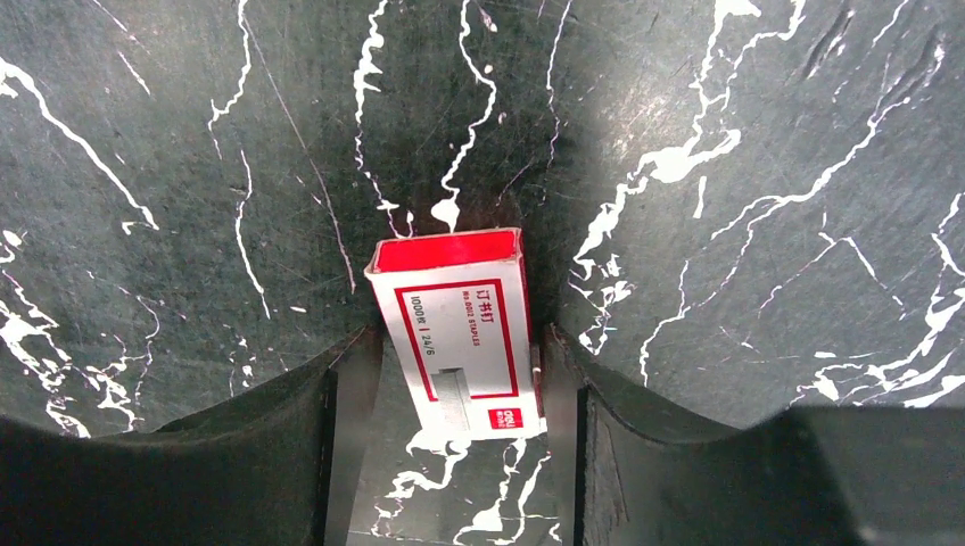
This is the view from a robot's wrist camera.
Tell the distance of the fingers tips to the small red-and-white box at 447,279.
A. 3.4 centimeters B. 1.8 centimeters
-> A.
